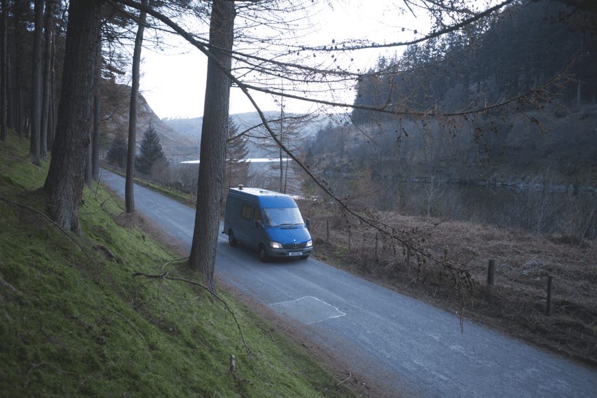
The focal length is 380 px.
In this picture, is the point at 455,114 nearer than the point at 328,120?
Yes

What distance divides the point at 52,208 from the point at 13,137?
2489 cm

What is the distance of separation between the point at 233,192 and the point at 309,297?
766cm

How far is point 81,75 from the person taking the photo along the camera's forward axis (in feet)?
16.3

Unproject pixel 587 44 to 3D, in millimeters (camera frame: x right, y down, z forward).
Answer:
(2281, -1218, 3023)

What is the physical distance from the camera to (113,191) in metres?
26.5

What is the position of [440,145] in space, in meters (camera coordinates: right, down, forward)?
(1.74, -0.65, 4.70)

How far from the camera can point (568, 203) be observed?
22281 millimetres

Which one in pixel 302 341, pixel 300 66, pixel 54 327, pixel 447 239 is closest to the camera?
pixel 54 327

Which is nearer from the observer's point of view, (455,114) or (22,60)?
(455,114)

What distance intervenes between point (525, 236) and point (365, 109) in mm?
16529

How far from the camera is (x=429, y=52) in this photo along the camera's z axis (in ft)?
13.4

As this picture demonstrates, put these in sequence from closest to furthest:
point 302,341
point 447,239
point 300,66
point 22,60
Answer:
point 300,66 → point 302,341 → point 447,239 → point 22,60

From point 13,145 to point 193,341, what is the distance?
775 inches

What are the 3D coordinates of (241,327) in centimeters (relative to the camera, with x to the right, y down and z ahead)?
(-93, 212, 631)

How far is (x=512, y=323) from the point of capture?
29.0ft

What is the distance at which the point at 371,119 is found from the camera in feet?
15.2

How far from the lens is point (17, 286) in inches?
132

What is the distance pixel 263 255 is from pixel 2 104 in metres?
14.7

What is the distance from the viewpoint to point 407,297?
1065cm

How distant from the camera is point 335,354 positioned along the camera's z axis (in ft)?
23.2

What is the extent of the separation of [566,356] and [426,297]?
3610mm

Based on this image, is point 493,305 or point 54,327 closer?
point 54,327
